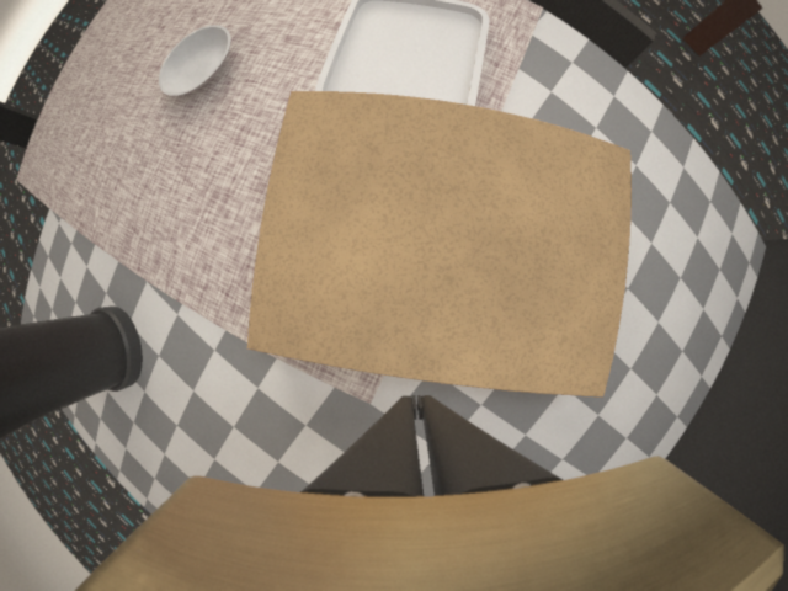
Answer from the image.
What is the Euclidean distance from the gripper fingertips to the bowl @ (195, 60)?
The gap is 380 mm.
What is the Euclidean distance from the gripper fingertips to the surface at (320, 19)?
The gap is 340 mm.
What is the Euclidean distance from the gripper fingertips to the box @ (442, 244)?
The gap is 90 mm.
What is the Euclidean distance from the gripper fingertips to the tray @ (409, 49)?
The gap is 276 mm.
